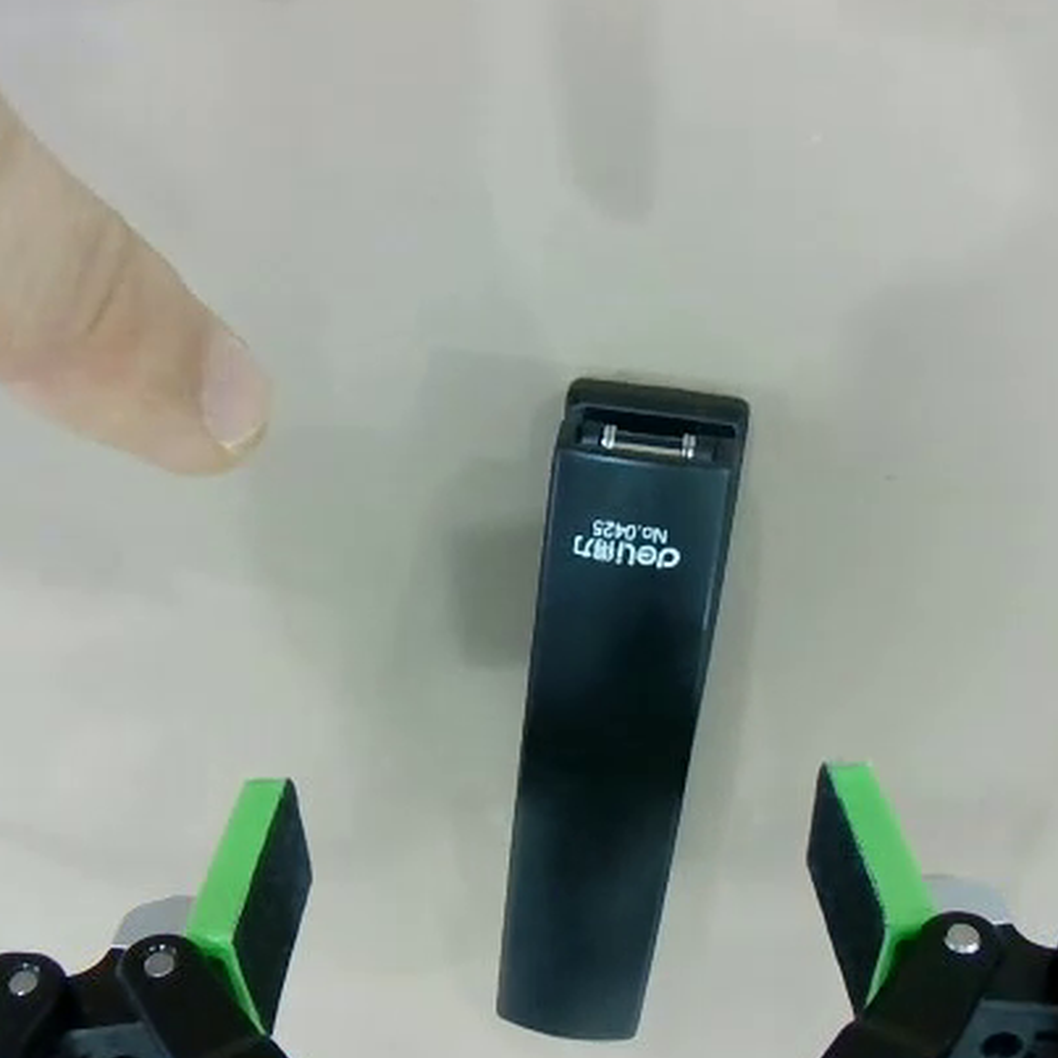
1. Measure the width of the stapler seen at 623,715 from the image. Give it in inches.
1
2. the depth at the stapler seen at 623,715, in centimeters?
15
